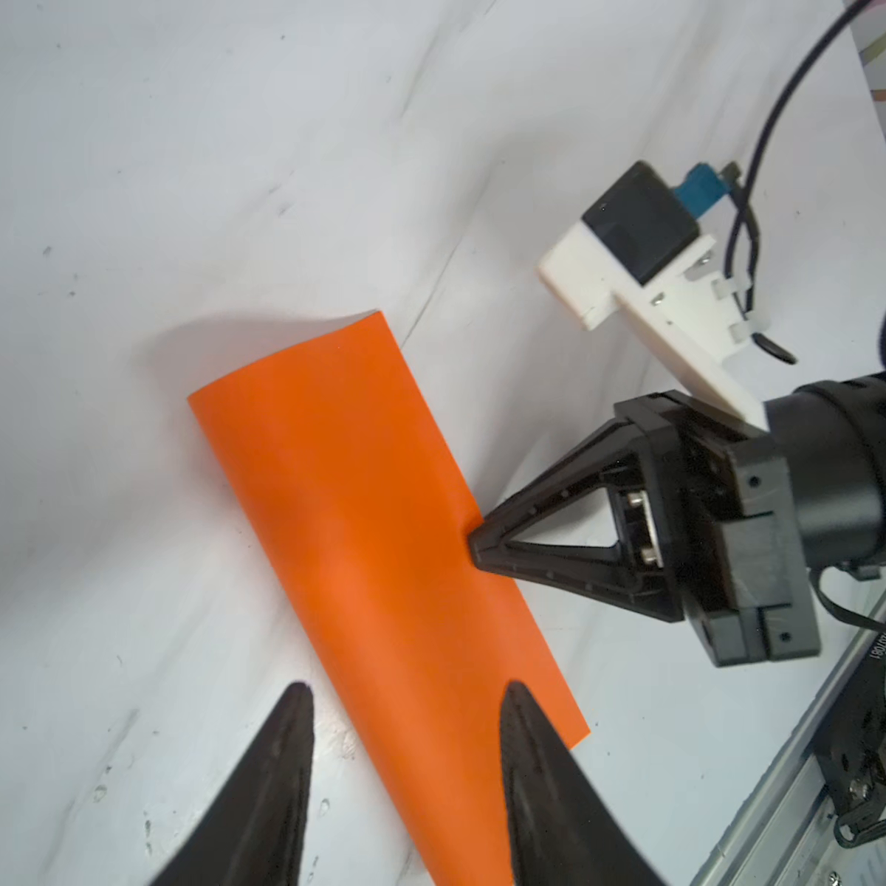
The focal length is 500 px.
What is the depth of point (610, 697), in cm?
24.4
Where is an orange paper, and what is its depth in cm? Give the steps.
Location: (319, 422)
Opposite edges: (318, 654), (479, 572)
Span in the image = √((479 - 318)² + (654 - 572)²) = 181 px
Real span ≈ 7.0 cm
Distance = focal length · real span / span in the image = 500 · 7.0 / 181 = 19.3 cm
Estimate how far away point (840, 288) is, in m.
0.369
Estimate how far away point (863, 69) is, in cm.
45.8
